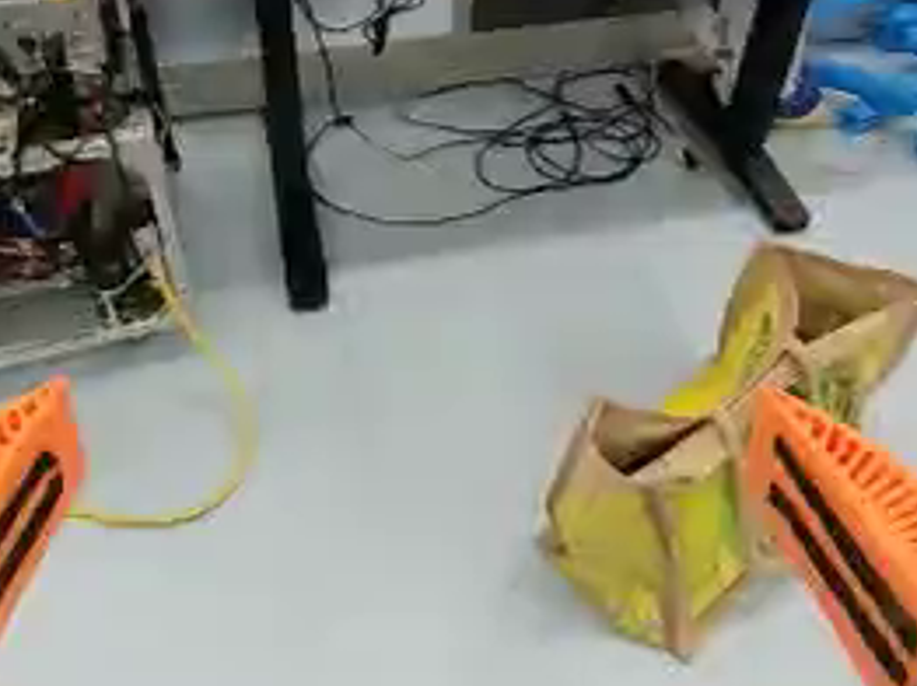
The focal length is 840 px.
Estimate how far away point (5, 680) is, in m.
0.932
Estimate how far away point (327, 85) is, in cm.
177.1
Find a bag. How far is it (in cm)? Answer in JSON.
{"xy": [652, 540], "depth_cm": 88.2}
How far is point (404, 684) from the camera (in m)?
0.930
